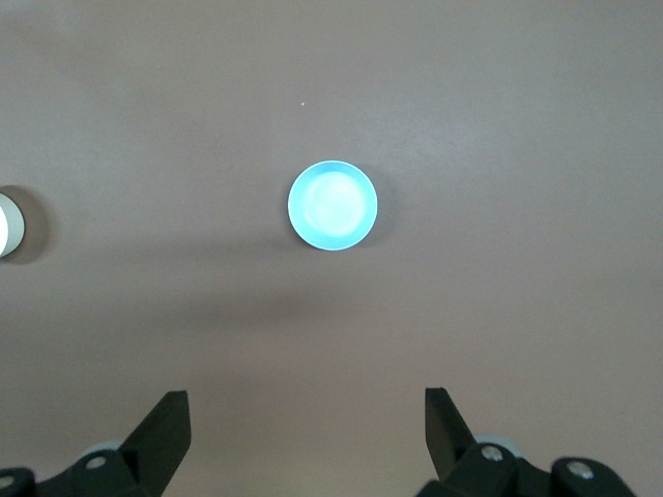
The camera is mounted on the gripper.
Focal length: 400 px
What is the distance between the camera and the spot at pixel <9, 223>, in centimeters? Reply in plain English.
56 centimeters or so.
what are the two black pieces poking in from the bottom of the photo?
they're the fingers of a gripper.
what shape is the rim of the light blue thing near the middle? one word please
round
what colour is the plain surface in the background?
it's a greyish colour.
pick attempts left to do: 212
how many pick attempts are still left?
212 pick attempts
